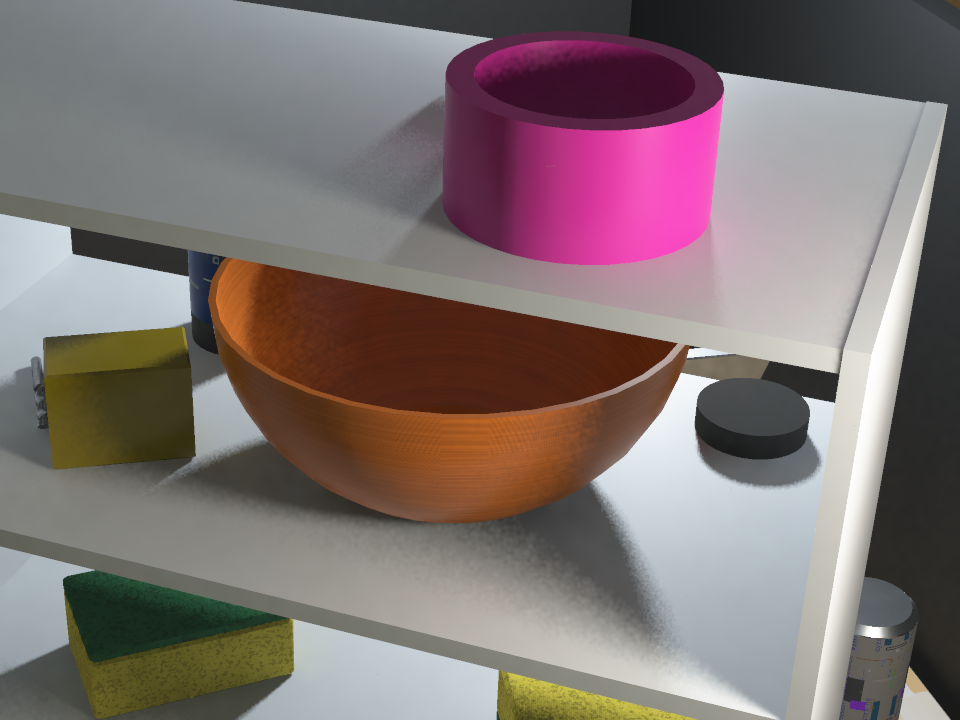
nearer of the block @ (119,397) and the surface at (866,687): block @ (119,397)
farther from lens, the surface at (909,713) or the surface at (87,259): surface at (909,713)
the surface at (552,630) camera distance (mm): 653
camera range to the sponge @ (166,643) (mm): 814
